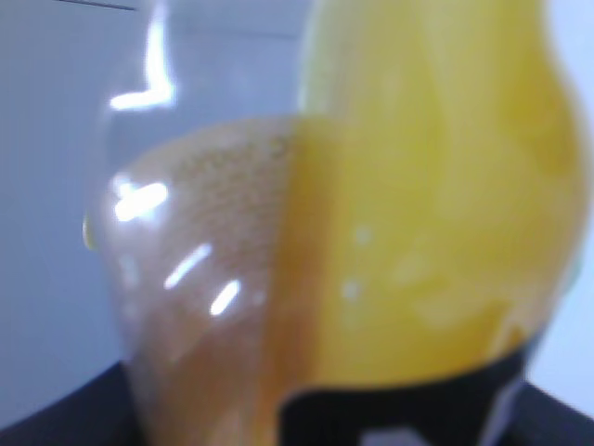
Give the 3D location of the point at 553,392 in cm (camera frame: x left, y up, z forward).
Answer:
(-12.6, -9.1, 22.8)

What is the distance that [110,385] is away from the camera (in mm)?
78

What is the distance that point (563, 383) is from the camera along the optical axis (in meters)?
0.22

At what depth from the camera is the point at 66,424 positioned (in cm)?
6.5

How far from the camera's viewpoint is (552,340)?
22.9 cm

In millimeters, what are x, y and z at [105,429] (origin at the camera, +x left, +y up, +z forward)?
(27, -31, 64)

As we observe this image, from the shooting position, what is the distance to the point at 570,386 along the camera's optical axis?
0.22m

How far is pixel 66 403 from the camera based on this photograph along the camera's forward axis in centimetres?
7.2

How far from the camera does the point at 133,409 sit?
0.07 metres

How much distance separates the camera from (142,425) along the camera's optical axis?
7.0 cm

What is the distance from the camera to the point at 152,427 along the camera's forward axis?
0.245 feet
